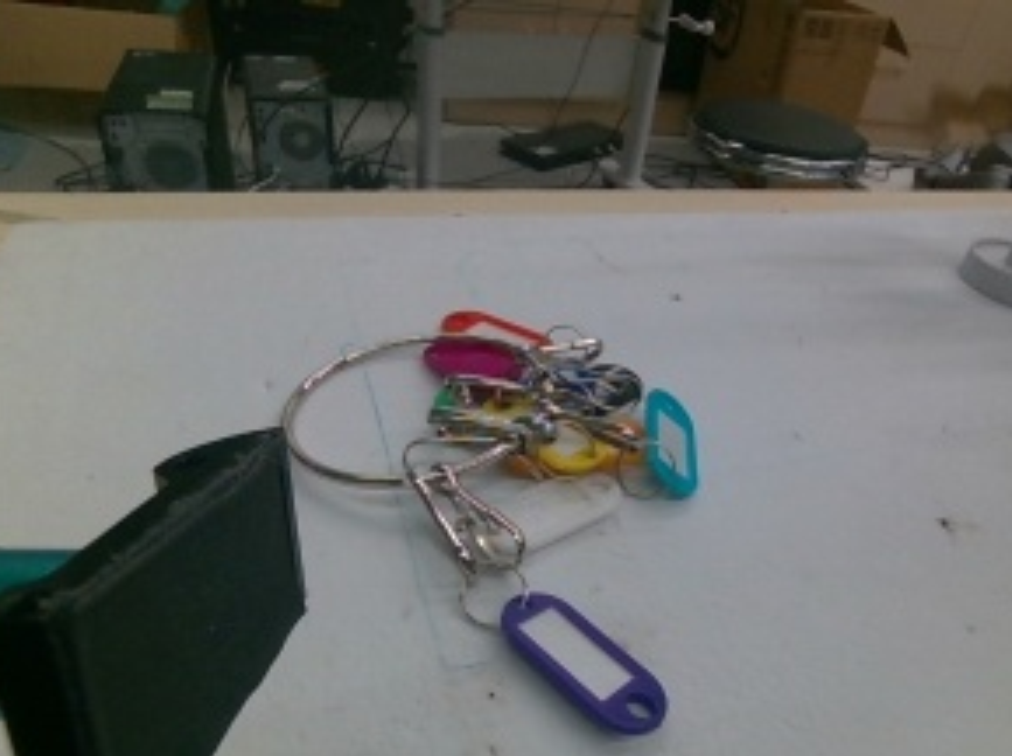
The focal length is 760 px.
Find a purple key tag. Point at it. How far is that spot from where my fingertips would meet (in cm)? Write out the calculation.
Where the fingertips would meet: pixel (649, 470), depth ≈ 11.4 cm
Purple key tag: pixel (565, 649), depth ≈ 19.0 cm
Forward = object depth - fingertip depth = 19.0 - 11.4 = 7.6 cm
Right of the fingertips ≈ -1.4 cm
Down from the fingertips ≈ 5.0 cm
Distance = √(forward² + right² + down²) = √(7.6² + (-1.4)² + 5.0²) = 9.2 cm
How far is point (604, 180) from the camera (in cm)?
219.0
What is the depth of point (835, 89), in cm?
234.7
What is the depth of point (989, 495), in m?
0.27
